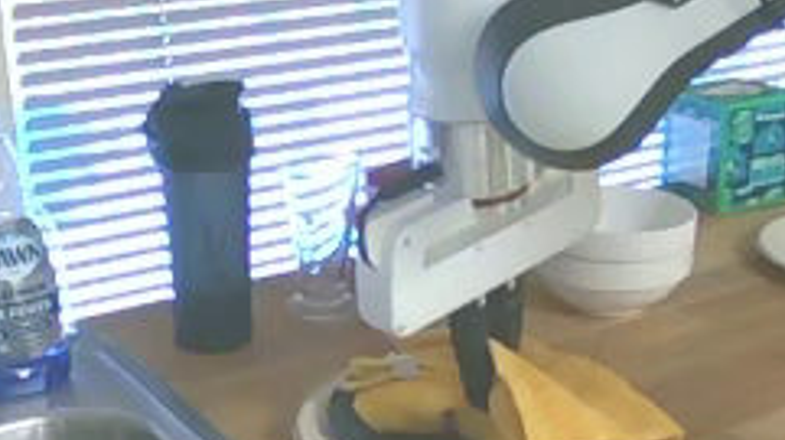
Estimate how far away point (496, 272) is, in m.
0.850
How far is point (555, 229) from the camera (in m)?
0.873
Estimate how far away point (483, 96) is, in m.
0.684
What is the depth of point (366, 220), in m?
0.781
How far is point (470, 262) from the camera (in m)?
0.830
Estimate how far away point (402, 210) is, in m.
0.795
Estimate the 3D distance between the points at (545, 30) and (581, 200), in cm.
25.6
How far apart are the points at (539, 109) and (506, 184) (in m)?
0.140
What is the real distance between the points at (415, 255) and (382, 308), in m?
0.038
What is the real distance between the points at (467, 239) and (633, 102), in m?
0.197
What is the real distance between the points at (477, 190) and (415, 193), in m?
0.038
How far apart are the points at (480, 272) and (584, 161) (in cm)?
17.7
